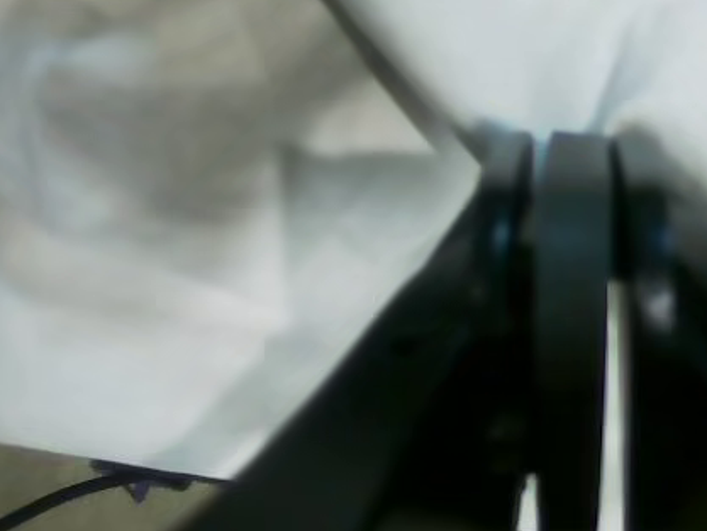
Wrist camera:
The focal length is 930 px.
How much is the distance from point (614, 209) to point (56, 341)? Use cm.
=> 14.3 cm.
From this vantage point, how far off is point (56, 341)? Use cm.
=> 20.8 cm.
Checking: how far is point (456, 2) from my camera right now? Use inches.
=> 6.6 in.
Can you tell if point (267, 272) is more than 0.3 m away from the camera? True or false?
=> False.
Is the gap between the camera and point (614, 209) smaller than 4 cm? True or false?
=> False.
